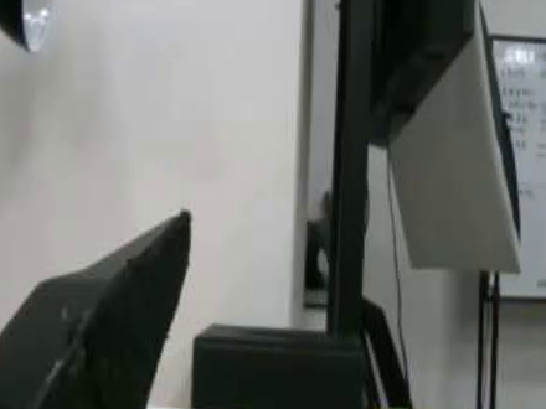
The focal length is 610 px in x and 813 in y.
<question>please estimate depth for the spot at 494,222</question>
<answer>1.811 m.</answer>
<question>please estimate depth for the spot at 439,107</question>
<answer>1.839 m.</answer>
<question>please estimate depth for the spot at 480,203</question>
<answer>1.832 m.</answer>
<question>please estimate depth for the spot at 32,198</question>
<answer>0.888 m.</answer>
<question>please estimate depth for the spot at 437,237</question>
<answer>2.026 m.</answer>
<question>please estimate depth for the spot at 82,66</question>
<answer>0.896 m.</answer>
